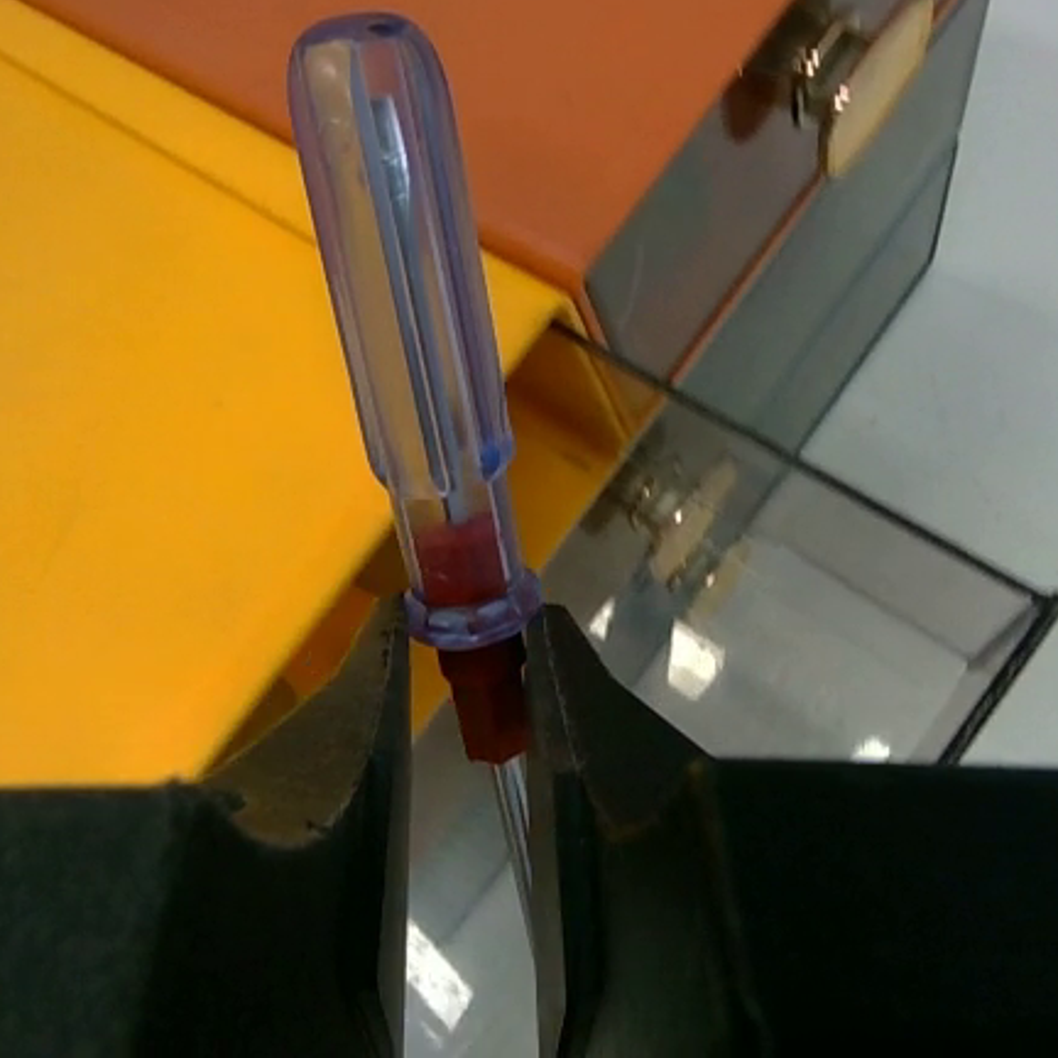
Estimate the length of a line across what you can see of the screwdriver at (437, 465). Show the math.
True size ≈ 1.9 cm
Edges: (377, 478), (512, 451)
Apparent size = √((512 − 377)² + (478 − 451)²) = 138 px
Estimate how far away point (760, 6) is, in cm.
17.8
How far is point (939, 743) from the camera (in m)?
0.330
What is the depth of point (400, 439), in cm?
12.7
